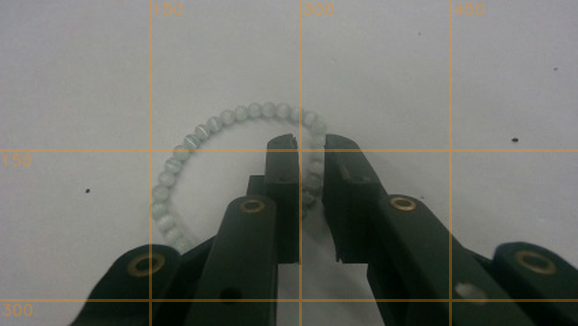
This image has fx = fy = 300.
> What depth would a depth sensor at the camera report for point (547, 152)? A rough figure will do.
11 cm
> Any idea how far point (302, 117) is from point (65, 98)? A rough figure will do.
10 cm
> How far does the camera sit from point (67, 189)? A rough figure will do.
11 cm
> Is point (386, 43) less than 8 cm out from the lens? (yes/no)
No
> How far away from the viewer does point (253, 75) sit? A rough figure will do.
13 cm
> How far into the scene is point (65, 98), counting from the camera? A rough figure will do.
13 cm
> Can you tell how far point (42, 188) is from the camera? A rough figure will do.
11 cm
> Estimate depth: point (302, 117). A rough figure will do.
12 cm
